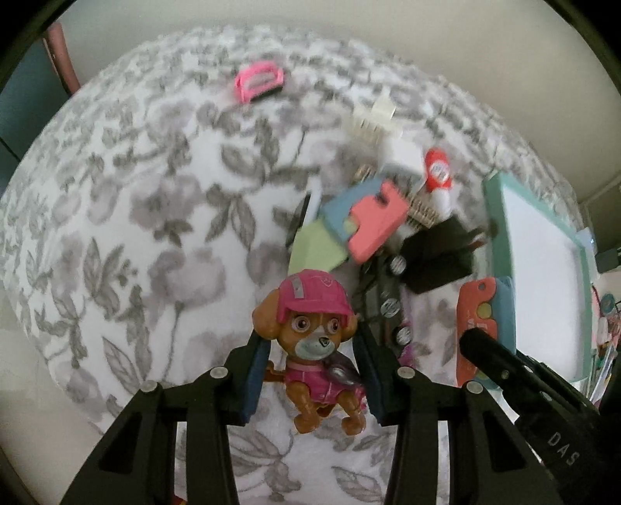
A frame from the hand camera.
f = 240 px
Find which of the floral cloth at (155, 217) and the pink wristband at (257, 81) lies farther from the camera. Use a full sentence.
Of the floral cloth at (155, 217) and the pink wristband at (257, 81), the one farther from the camera is the pink wristband.
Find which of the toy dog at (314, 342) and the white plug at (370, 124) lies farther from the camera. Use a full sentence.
Of the toy dog at (314, 342) and the white plug at (370, 124), the one farther from the camera is the white plug.
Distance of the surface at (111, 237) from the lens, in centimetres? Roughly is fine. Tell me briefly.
The surface at (111, 237) lies at roughly 13cm from the camera.
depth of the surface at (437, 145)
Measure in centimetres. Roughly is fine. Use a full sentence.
The range from the camera to the surface at (437, 145) is 22cm.
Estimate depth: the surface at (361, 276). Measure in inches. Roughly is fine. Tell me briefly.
The surface at (361, 276) sits 6in from the camera.
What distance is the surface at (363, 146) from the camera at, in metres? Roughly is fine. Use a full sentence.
The surface at (363, 146) has a depth from the camera of 0.20m.
